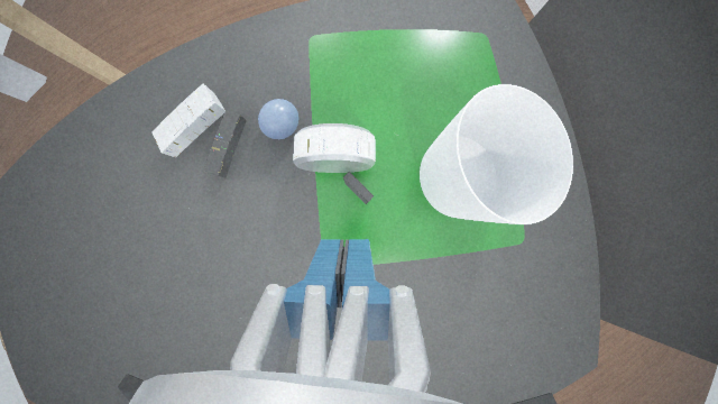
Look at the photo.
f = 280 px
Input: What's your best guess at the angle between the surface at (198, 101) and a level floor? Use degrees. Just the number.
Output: 0
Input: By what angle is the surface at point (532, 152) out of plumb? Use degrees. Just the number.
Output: 2
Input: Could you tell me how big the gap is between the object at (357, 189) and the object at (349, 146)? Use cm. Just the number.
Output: 0.7
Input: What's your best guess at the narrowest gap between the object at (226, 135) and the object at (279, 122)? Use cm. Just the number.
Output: 2.8
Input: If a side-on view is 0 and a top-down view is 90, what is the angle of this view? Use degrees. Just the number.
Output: 87
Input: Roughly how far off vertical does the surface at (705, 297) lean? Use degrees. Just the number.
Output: 0
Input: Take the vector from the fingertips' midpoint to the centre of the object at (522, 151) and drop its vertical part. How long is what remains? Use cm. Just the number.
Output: 14.9
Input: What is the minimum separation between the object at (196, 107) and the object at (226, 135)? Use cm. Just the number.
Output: 1.3
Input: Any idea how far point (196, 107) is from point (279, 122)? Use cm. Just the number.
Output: 12.2
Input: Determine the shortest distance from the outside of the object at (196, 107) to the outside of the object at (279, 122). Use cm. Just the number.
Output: 6.3
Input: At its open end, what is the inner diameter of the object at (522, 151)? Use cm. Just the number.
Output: 10.9
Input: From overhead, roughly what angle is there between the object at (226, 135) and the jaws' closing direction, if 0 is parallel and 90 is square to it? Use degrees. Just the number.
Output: 72
